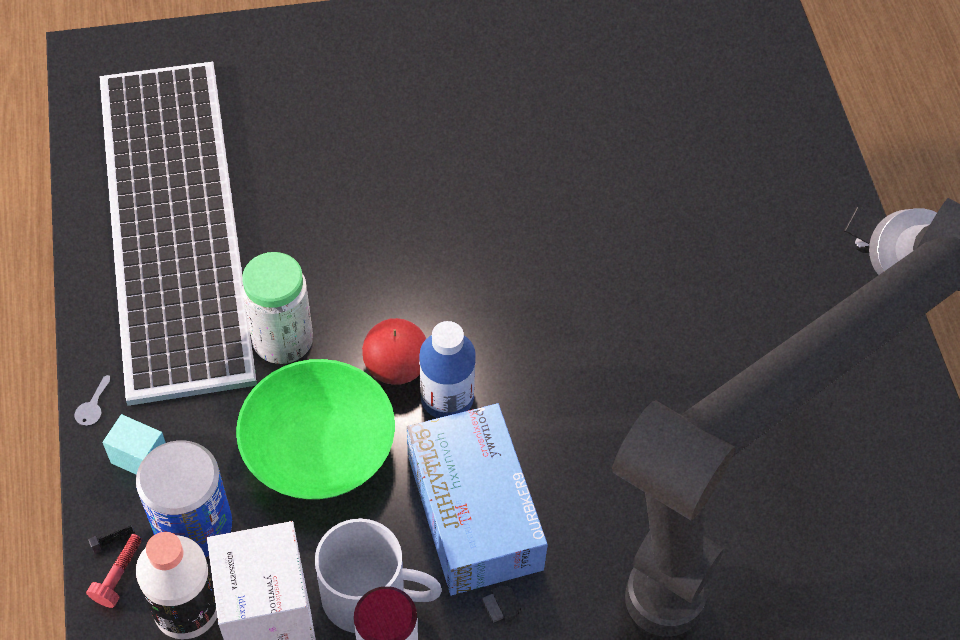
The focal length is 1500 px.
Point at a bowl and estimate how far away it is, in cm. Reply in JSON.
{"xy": [315, 429], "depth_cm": 148.9}
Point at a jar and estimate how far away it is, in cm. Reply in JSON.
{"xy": [277, 307], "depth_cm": 144.6}
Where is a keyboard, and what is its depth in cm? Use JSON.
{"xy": [174, 236], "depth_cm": 159.8}
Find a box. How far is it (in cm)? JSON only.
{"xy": [476, 499], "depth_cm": 138.9}
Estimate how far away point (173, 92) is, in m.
1.702
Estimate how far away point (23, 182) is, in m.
2.537
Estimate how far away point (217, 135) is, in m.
1.674
